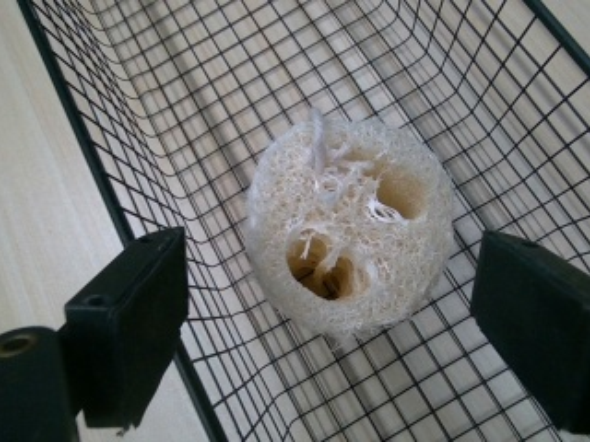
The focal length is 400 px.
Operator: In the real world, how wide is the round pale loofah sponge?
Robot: 6.0cm.
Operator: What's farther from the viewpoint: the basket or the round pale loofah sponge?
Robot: The basket.
